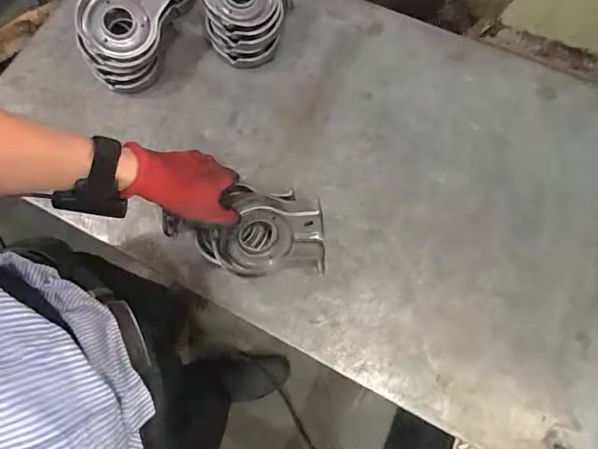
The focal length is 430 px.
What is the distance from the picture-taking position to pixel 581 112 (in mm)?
586

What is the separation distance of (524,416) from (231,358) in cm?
84.3

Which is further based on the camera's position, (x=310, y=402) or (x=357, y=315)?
(x=310, y=402)

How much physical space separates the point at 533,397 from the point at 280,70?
51.5 cm

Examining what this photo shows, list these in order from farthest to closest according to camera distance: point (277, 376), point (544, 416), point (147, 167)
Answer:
point (277, 376) > point (544, 416) > point (147, 167)

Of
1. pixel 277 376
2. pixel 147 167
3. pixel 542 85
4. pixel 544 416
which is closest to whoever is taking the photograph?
pixel 147 167

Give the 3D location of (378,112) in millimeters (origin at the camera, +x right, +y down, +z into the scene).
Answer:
(109, -157, 583)

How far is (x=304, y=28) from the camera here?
0.60 metres

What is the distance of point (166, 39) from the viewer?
60.1 centimetres

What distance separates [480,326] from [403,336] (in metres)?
0.09

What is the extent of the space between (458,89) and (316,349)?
394mm

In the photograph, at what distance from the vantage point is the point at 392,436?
1254 millimetres

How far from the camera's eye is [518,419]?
0.51 metres

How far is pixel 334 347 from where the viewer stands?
1.717 feet

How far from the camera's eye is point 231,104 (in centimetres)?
58.1

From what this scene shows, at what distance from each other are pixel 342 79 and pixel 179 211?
312 mm

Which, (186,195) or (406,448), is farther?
(406,448)

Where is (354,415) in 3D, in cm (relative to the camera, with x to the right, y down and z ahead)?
(14.1, 49.2, 120.6)

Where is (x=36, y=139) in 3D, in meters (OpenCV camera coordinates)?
(-0.217, -0.070, 0.335)

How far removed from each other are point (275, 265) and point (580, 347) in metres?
0.36

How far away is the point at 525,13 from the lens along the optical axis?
24.60 inches

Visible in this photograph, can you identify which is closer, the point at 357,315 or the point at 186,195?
the point at 186,195

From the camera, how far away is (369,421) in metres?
1.19
